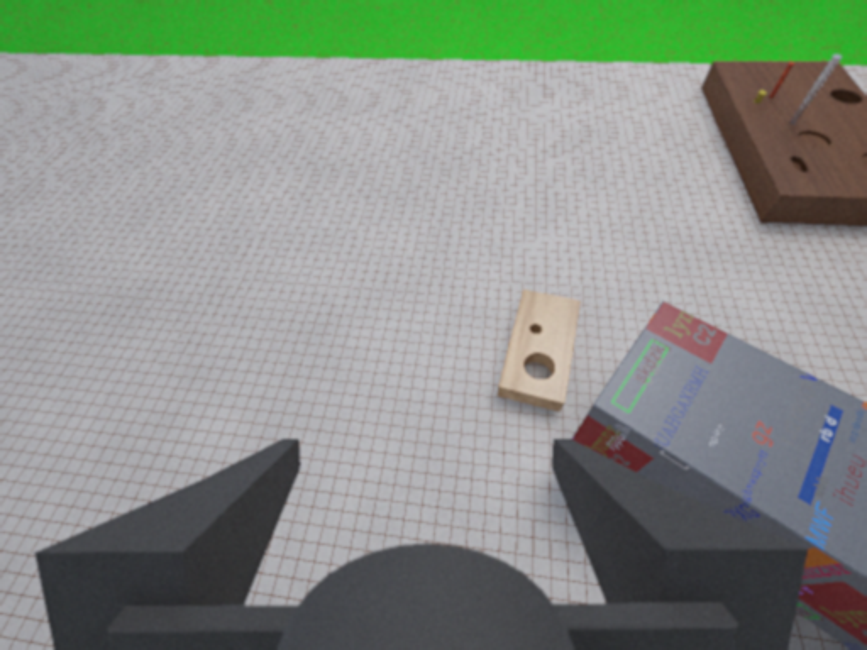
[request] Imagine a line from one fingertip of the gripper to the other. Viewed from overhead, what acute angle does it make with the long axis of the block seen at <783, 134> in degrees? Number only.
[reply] 83
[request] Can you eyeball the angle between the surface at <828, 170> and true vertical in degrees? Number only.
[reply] 90
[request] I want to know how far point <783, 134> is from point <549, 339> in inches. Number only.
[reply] 12
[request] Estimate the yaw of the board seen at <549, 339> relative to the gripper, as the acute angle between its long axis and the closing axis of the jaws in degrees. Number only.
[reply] 72
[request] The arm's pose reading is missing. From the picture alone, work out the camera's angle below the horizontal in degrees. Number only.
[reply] 56
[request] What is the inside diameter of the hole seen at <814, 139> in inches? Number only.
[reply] 1
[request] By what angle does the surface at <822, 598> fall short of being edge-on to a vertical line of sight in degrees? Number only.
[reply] 0
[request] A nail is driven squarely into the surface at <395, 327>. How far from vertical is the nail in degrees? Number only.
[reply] 0
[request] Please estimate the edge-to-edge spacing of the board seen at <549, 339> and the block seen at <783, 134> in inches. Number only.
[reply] 7
